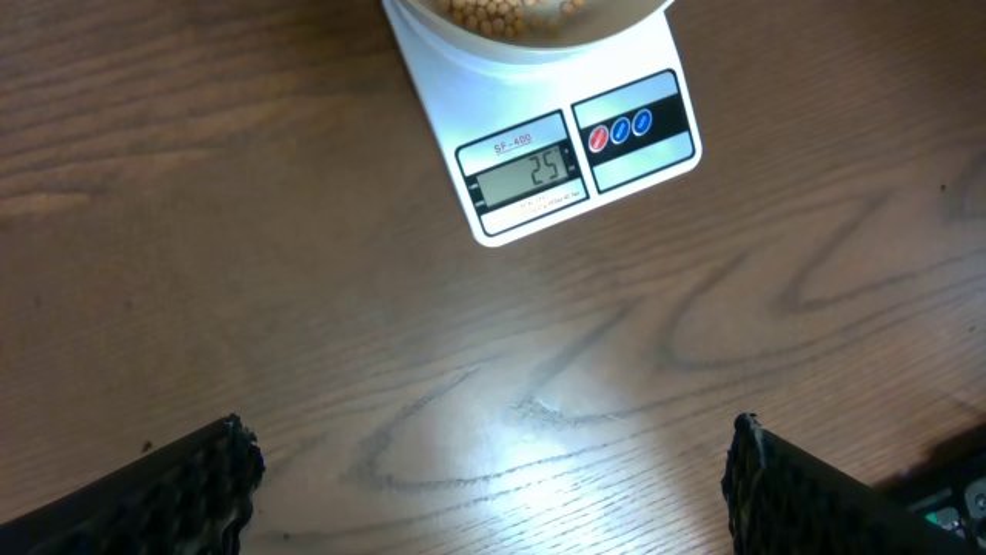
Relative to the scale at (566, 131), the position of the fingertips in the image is lower.
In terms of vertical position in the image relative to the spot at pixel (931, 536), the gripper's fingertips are further up.
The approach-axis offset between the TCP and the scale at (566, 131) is 9.0 inches.
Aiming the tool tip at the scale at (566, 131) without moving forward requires 1.6 inches right and 0.8 inches up.
